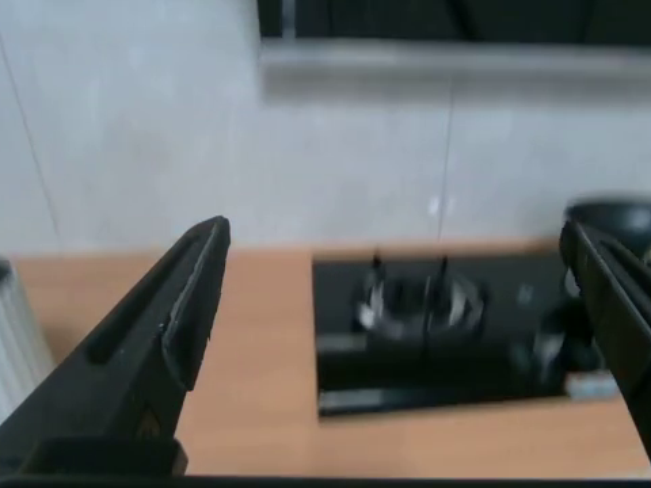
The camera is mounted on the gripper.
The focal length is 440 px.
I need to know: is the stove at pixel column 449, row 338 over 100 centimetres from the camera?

no

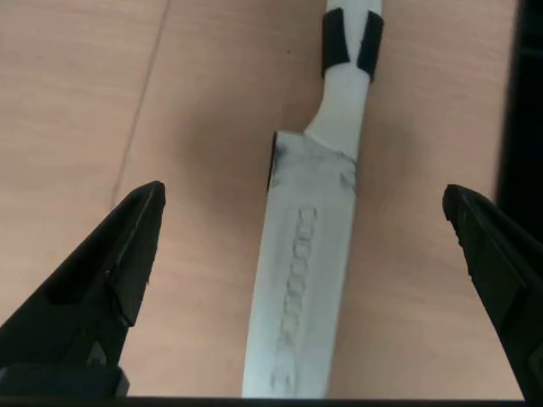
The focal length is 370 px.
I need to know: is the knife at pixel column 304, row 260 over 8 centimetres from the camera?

yes

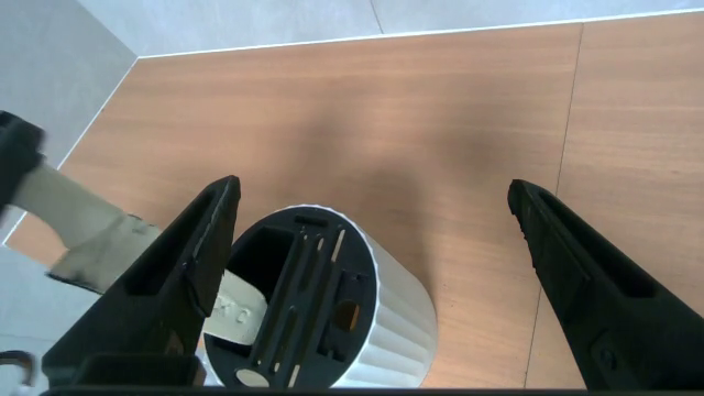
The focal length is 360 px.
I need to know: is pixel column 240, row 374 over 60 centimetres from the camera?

no

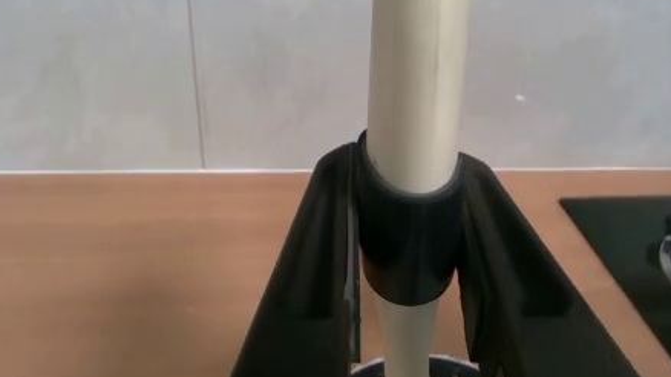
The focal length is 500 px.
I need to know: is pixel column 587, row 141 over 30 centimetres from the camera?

yes

